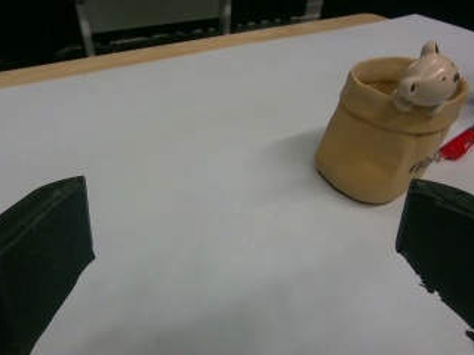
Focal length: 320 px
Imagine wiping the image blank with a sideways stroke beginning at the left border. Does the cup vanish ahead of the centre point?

No

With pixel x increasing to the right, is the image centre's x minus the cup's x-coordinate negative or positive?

Negative

